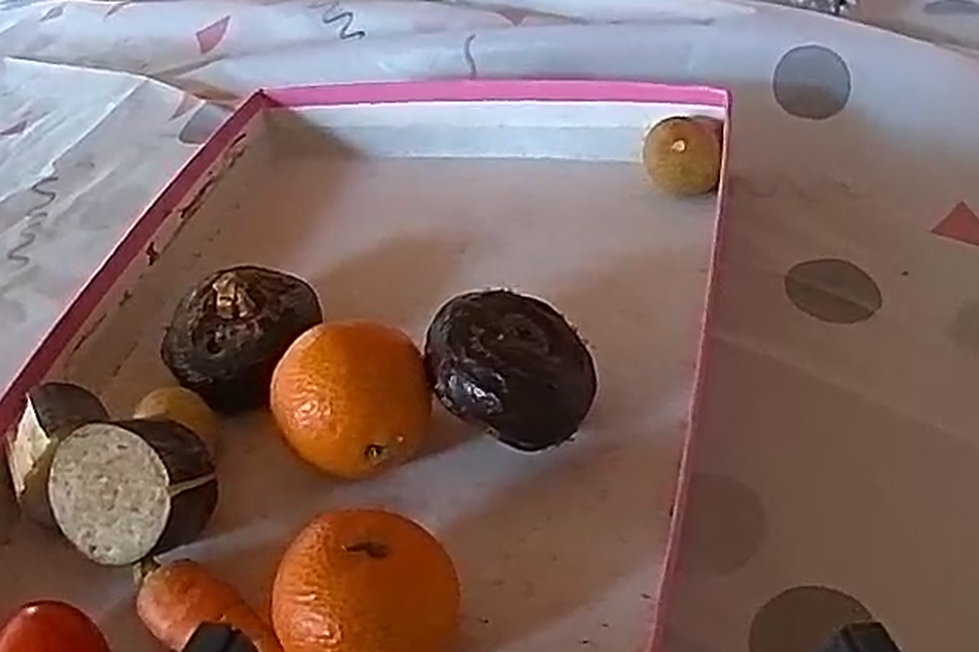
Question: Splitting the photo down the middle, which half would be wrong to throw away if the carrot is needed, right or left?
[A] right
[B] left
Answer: [B]

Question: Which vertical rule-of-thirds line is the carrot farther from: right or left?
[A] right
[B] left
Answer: [A]

